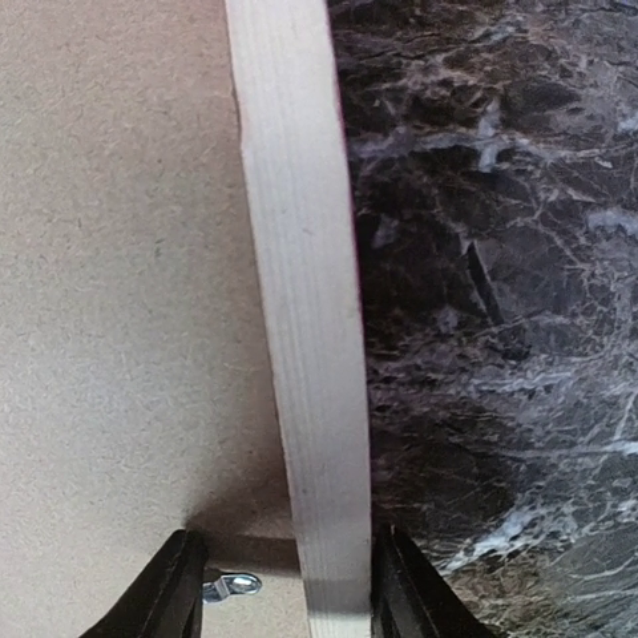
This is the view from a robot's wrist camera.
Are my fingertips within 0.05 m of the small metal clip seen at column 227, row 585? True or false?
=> true
